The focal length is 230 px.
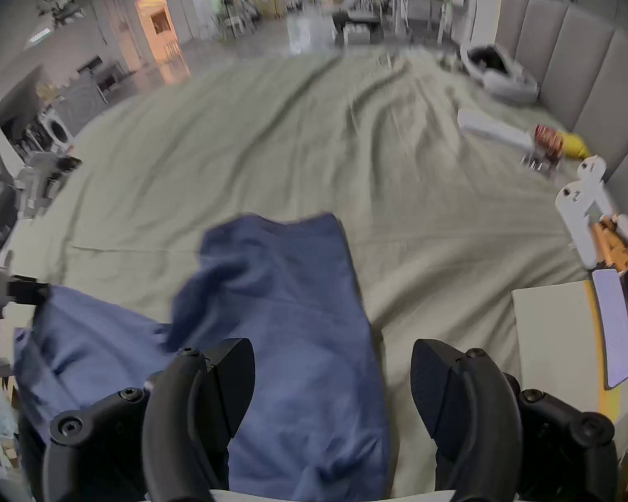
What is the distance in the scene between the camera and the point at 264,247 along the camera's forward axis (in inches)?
9.37

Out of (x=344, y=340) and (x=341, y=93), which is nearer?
(x=344, y=340)

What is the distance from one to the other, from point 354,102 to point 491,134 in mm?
265

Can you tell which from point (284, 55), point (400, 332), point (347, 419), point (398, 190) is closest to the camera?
point (347, 419)

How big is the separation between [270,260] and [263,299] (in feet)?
0.128

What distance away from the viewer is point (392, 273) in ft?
0.704

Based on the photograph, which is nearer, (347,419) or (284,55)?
(347,419)

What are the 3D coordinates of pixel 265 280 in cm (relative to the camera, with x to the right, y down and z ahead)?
(-4.7, 2.8, 22.2)

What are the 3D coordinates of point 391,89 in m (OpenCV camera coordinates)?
(0.159, -0.341, 0.400)

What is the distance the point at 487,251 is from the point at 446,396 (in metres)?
0.206

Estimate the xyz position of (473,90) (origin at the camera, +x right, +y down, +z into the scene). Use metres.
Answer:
(0.382, -0.393, 0.393)

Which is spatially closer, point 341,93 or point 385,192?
point 385,192

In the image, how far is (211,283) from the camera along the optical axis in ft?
0.726

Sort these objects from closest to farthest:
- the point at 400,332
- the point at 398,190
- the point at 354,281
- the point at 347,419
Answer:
the point at 347,419
the point at 400,332
the point at 354,281
the point at 398,190

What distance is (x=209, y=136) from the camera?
0.374 metres

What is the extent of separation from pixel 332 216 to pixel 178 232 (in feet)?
0.645

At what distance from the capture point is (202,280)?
219 mm

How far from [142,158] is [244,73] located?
0.398 m

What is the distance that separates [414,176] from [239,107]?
15.05 inches

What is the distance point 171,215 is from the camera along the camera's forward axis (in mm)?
288

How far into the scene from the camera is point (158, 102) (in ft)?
1.863

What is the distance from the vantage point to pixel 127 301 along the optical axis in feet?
0.761

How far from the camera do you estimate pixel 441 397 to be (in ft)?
0.233
